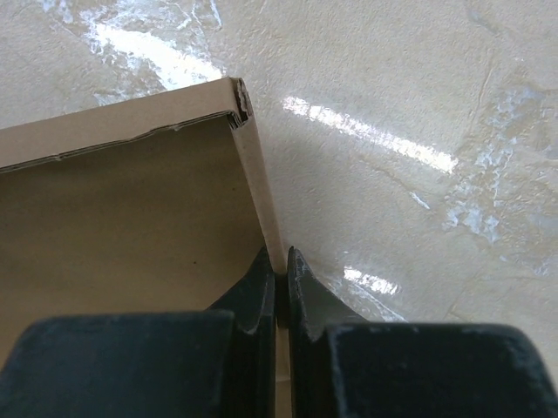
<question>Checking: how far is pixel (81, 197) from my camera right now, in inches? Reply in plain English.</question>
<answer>Around 5.6 in.</answer>
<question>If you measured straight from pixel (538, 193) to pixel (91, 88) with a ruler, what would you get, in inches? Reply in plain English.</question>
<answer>About 8.8 in, straight-line.</answer>
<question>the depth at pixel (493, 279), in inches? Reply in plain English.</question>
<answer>Estimated at 6.9 in.</answer>
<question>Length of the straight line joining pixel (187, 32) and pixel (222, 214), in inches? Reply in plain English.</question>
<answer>3.5 in</answer>
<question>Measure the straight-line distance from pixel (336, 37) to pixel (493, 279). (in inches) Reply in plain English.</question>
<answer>It comes to 5.7 in.</answer>
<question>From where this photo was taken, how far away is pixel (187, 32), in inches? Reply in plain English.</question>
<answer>The depth is 6.2 in.</answer>
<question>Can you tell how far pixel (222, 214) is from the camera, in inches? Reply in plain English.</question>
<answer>Somewhere near 5.7 in.</answer>
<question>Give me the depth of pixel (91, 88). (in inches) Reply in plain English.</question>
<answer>Pixel (91, 88) sits about 6.5 in away.</answer>
